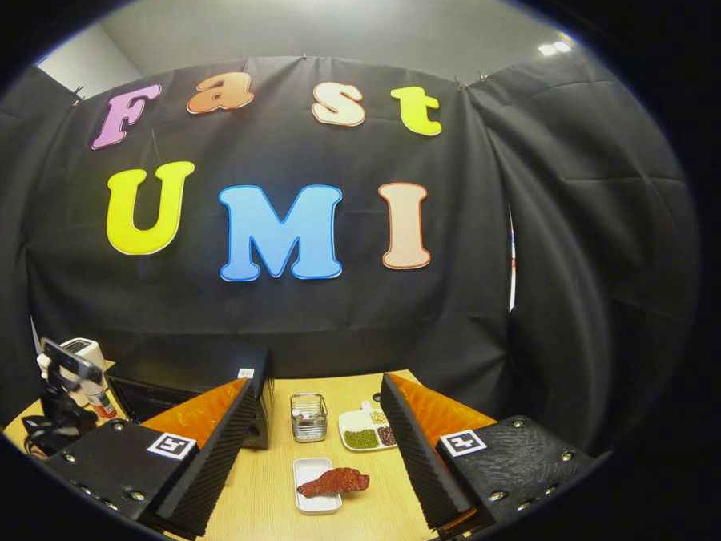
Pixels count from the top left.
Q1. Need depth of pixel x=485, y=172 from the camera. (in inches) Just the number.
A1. 33.4

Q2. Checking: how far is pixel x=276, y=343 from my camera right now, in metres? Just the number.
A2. 0.686

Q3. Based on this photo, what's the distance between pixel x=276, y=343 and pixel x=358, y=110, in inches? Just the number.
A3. 35.8

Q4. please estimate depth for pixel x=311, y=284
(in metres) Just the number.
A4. 0.718

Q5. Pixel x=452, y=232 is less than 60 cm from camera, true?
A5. no

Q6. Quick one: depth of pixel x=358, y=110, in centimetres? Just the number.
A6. 73.6

